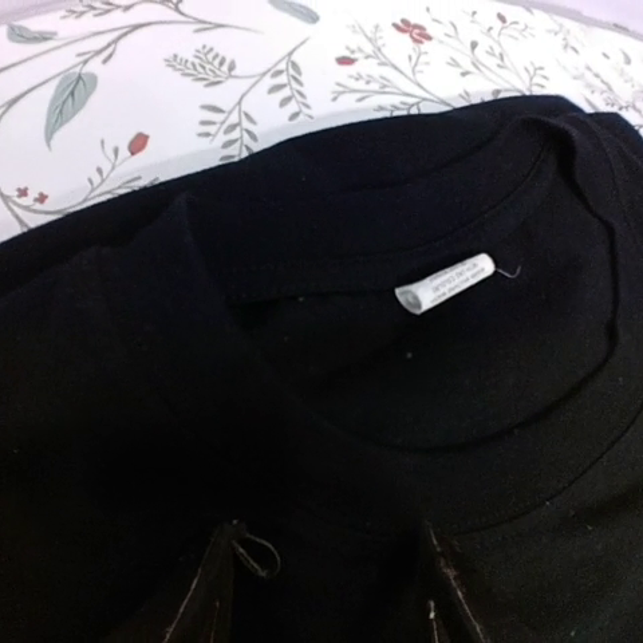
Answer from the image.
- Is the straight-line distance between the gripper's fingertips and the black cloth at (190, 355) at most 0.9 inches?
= No.
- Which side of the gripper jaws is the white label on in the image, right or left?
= right
